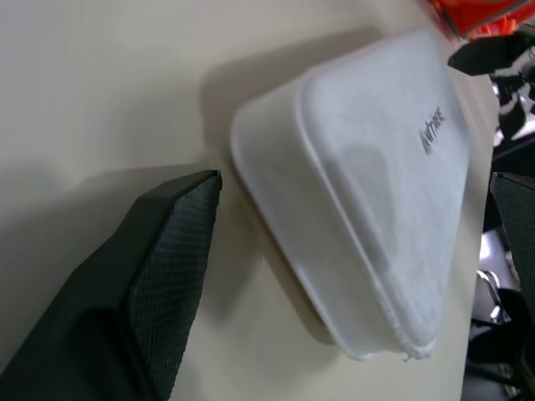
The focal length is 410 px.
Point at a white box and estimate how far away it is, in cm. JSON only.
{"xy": [351, 154], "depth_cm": 9.8}
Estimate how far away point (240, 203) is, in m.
0.11
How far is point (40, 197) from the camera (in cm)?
7.5
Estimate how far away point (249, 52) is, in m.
0.13
